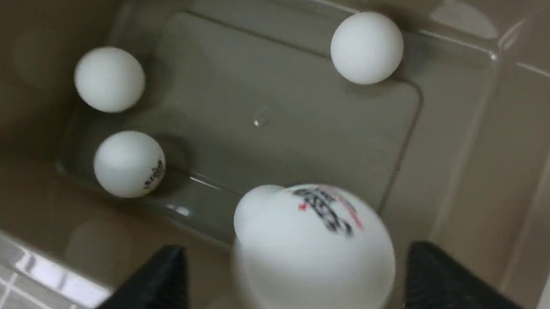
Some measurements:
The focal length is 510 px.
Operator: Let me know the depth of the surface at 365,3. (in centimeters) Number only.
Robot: 30.6
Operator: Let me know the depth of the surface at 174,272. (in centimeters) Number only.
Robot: 10.5
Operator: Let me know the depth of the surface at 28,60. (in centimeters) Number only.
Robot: 30.2
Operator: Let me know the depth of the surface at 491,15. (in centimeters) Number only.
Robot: 26.9
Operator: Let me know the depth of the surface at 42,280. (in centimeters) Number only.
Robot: 23.3
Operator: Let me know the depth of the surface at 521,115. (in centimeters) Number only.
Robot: 23.8
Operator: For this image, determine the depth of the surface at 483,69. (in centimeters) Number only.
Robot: 29.2
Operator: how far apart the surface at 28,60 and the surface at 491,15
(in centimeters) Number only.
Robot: 26.3
